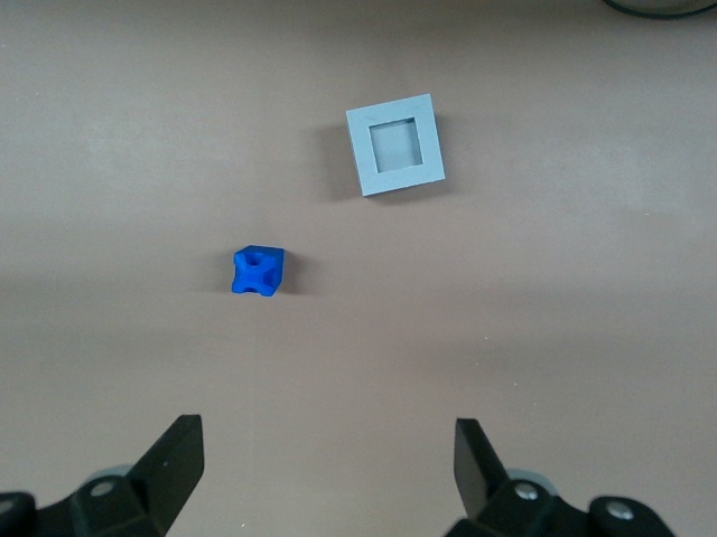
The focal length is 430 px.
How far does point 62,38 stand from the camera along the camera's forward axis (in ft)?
1.63

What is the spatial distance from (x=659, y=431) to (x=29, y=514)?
2.413ft

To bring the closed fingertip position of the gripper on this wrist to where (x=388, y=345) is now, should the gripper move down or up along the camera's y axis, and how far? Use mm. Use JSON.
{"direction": "down", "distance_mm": 48}

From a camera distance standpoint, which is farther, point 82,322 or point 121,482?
point 82,322

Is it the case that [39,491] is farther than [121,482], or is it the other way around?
[39,491]

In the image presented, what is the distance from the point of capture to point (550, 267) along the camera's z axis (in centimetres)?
56.6

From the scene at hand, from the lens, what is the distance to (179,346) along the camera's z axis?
1.838 ft

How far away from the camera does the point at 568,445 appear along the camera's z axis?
606 millimetres

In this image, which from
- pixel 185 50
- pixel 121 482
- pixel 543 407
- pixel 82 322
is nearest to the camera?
pixel 121 482

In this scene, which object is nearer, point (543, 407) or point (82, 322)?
point (82, 322)

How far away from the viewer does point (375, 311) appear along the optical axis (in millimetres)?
565

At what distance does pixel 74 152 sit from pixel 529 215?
0.57 metres

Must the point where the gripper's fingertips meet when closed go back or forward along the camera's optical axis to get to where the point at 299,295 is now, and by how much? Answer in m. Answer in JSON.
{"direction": "forward", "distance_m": 0.403}

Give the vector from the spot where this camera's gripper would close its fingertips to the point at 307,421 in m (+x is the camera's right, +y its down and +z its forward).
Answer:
(-0.066, 0.153, 0.429)

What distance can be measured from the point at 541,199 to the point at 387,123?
0.23 metres

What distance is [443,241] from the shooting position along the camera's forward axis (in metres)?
0.55

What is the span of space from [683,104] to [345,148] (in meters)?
0.43

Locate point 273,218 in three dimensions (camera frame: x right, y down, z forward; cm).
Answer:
(-11.2, -6.3, 54.1)

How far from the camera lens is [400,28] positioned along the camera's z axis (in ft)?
1.68

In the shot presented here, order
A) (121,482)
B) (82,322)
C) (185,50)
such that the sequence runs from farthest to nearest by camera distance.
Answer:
(82,322)
(185,50)
(121,482)

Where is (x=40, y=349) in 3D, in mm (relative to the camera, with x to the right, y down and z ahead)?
(-417, 104, 552)

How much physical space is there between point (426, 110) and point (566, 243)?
264 mm

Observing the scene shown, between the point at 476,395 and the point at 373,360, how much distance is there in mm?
151

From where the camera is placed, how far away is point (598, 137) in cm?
54.3

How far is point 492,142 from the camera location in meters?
0.54

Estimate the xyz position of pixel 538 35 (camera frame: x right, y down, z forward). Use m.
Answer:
(0.213, -0.286, 0.521)

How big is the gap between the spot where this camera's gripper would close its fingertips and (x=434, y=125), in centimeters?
37.2
